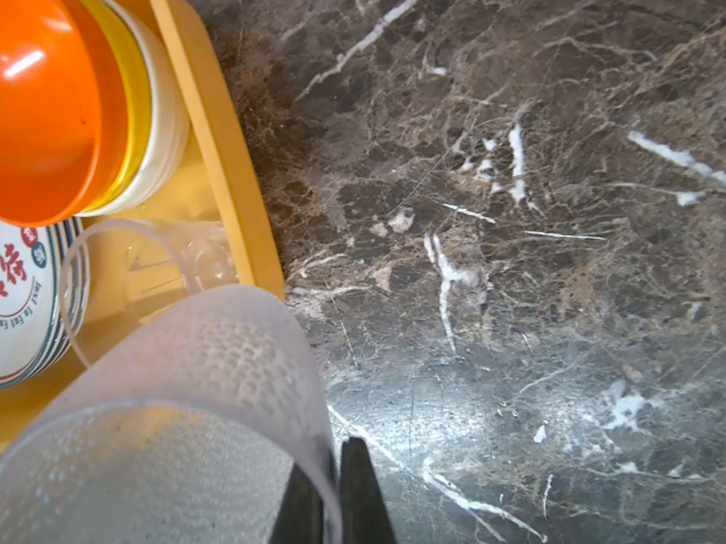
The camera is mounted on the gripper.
Taking depth into account, what's the distance between the spot at (348, 298) and the spot at (150, 81) in cm? Reply in plain English.
Roughly 16.2 cm.

Taking depth into account, what's the distance between the spot at (394, 316) and the spot at (86, 128) in cm? Reply in plain English.
Roughly 21.5 cm.

Taking depth into account, what's the distance between the spot at (316, 1) and the spot at (382, 377) in cm? Reply in plain English.
Roughly 22.6 cm.

how about the spot at (394, 316), is it farther than 13 cm from the camera
yes

How far away from the viewer does the spot at (316, 1) sit in cm? Reply in plain English.
Maybe 21.6 cm.

what depth is the spot at (348, 298) at
[cm] Reply in plain English.
It's about 25.1 cm away.

